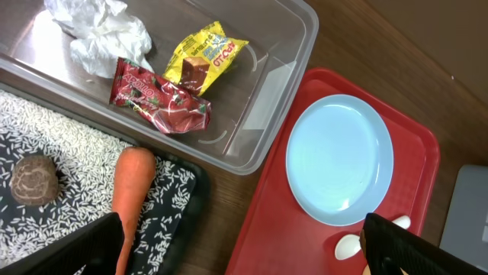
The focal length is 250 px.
Input: Please work out how wide the red wrapper at pixel (x=177, y=111) is.
Output: 5 centimetres.
Input: If you measured straight from the yellow wrapper at pixel (x=206, y=53) to the red wrapper at pixel (x=177, y=111) with a ruler, what would you get?
Output: 7 centimetres.
Input: Would a 6.8 centimetres slot accommodate the yellow wrapper at pixel (x=206, y=53) widthwise?
Output: Yes.
Input: Which of the two, the white spoon or the tissue, is further from the camera?
Output: The white spoon.
Input: What is the longest dimension of the red wrapper at pixel (x=177, y=111)?
Output: 11 centimetres.
Input: Say which is more distant from the camera: the light blue bowl or the yellow wrapper at pixel (x=206, y=53).
Output: The light blue bowl.
Input: Based on this photo, what's the distance between the tissue at pixel (x=110, y=33) and the white spoon at pixel (x=348, y=247)?
Output: 40 centimetres.
